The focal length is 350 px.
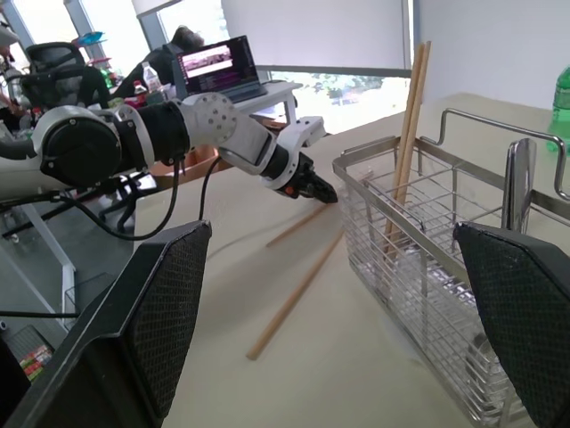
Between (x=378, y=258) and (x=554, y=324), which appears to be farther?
(x=378, y=258)

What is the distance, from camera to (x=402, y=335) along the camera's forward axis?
321 millimetres

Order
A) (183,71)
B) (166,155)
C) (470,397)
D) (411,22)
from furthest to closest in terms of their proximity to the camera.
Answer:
(183,71)
(411,22)
(166,155)
(470,397)

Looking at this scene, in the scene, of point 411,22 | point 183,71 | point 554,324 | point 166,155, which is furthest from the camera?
point 183,71

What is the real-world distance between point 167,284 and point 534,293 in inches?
2.87

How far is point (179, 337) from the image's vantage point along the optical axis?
75 mm

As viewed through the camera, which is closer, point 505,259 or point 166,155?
point 505,259

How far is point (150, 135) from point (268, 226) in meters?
0.234

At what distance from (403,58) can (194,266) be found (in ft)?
4.042

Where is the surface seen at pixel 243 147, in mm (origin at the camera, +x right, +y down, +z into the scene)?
(-45, -81, 436)

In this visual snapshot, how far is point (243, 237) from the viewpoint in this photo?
52.4cm

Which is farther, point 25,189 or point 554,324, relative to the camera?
point 25,189

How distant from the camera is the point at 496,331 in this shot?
0.266 ft

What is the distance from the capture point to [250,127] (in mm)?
434

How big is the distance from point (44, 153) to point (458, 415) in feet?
1.262

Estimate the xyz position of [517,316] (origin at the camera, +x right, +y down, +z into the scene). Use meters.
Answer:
(0.050, 0.022, 0.073)

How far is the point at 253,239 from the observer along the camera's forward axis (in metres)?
0.513

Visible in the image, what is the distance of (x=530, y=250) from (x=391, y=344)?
0.272m

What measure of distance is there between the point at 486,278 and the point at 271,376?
272mm

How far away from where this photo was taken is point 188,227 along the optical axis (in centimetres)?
9.1

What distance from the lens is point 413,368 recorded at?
291 millimetres

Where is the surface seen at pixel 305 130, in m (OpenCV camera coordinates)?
(0.035, -0.116, 0.492)

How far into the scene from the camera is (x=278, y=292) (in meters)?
0.409
